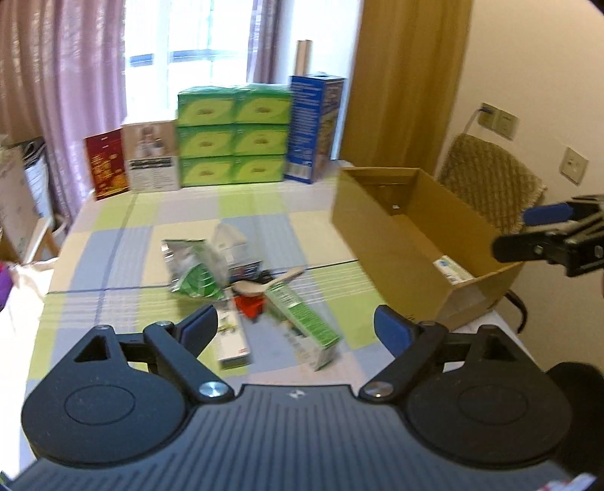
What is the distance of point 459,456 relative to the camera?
0.113ft

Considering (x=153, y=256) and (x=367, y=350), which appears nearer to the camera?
(x=367, y=350)

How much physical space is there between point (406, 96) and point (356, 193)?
60.3cm

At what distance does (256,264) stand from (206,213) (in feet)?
0.82

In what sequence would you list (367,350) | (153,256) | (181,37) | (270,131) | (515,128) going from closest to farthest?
(367,350), (153,256), (270,131), (515,128), (181,37)

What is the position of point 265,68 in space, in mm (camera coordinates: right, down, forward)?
(-166, -924, 1299)

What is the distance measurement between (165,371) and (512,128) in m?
1.08

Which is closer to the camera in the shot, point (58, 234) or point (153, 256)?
point (153, 256)

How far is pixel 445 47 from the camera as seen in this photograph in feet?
2.43

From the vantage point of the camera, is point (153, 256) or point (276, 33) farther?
point (276, 33)

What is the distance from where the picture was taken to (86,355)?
68 mm

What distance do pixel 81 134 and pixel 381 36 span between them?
1.51m

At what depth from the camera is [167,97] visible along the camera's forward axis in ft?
4.55

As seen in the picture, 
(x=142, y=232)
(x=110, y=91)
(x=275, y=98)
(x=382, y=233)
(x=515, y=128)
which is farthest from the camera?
(x=110, y=91)

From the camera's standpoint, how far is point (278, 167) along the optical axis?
2.297ft

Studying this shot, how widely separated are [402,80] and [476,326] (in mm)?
787

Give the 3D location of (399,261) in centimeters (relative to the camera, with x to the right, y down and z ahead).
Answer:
(15.0, 2.9, 39.1)

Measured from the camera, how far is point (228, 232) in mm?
447

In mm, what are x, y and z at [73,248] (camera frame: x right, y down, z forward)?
(-446, 15, 436)

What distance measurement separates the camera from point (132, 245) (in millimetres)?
472

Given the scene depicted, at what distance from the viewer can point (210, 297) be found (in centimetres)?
36.0

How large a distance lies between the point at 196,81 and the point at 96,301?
1543 millimetres

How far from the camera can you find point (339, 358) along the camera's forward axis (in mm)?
352
